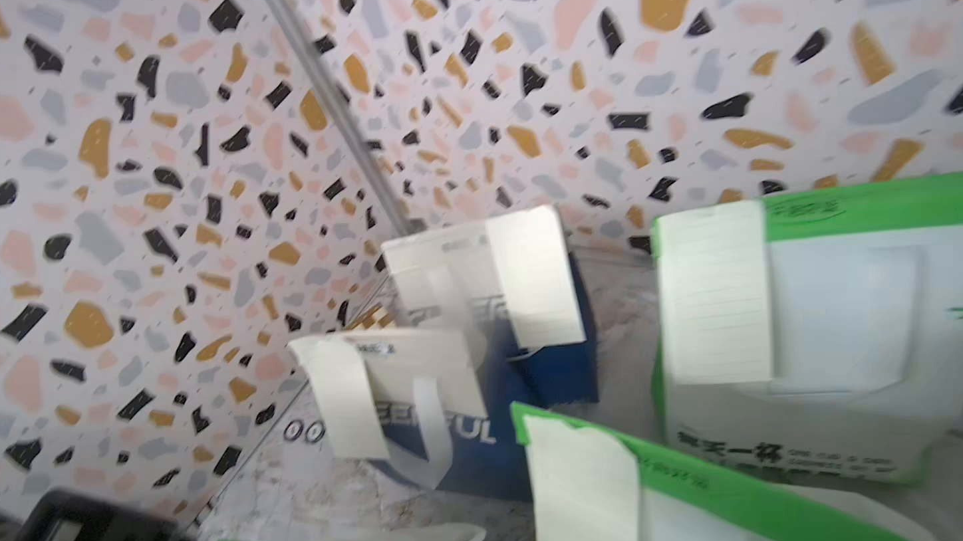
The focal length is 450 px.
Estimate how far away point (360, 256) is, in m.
0.98
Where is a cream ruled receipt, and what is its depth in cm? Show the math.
Position in the image: (715, 273)
Opposite edges: (708, 206), (719, 383)
Size in the image = sqrt((719 - 708)^2 + (383 - 206)^2) = 177 px
True size ≈ 13.7 cm
Depth = focal length * true size / size in the image = 450 * 13.7 / 177 = 34.8 cm
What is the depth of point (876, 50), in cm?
39.8
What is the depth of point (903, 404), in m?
0.34
